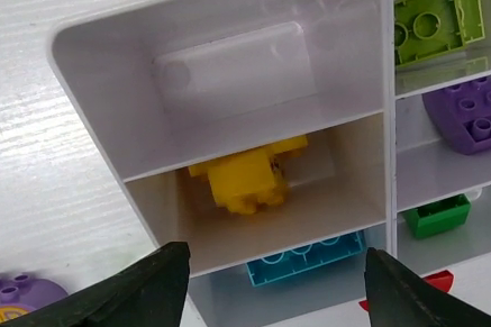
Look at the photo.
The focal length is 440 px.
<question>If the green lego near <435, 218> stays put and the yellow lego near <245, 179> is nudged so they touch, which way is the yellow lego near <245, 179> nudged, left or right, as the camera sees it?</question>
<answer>right</answer>
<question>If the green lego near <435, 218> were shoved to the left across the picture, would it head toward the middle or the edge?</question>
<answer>the middle</answer>
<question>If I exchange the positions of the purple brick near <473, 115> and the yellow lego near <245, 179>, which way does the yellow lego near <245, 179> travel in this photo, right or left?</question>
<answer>right</answer>
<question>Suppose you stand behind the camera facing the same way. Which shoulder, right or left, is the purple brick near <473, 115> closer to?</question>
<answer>right</answer>
